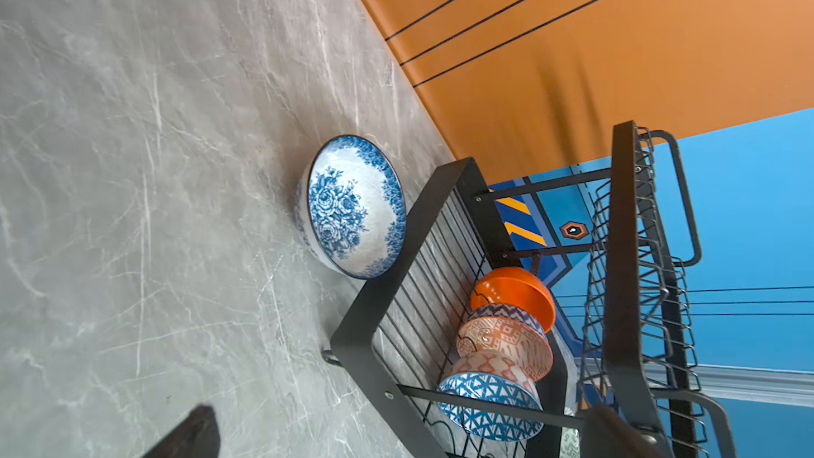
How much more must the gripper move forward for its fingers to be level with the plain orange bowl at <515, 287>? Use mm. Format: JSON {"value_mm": 340}
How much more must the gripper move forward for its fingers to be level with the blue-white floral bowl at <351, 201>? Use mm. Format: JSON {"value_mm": 280}
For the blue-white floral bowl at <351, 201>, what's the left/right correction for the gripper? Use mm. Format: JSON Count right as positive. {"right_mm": -48}
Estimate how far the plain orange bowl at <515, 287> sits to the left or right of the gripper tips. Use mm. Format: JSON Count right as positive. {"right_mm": 153}
